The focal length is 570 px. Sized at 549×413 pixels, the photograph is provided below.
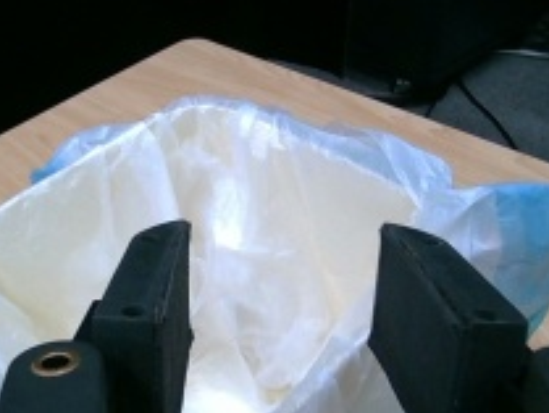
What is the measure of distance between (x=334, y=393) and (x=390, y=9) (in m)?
1.576

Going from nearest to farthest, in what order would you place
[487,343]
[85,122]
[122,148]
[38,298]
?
[487,343]
[38,298]
[122,148]
[85,122]

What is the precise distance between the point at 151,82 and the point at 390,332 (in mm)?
554

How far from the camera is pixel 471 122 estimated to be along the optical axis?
1.692 m

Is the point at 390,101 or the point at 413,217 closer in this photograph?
the point at 413,217

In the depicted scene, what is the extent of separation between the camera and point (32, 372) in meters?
0.064

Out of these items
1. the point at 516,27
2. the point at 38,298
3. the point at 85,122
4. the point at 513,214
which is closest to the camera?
the point at 513,214

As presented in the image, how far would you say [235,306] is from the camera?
0.296 m

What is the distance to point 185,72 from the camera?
2.039 ft

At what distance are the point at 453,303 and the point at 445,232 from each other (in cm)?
12.5

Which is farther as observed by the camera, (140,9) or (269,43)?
(269,43)

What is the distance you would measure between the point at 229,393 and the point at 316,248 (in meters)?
0.104

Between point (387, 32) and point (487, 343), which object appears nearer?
point (487, 343)

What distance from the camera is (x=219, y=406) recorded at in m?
0.307

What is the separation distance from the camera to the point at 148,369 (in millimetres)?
71

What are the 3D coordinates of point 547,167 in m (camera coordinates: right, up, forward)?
(0.215, 0.030, 0.467)

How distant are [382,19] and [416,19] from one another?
101 mm

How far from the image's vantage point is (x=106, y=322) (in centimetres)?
7.0

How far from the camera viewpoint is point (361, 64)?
1768 mm

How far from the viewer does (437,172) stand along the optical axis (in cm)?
21.6

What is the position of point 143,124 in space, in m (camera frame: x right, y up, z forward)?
(-0.065, 0.040, 0.278)

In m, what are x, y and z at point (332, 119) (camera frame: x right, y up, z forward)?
(0.052, 0.079, 0.532)

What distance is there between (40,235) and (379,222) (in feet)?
0.488
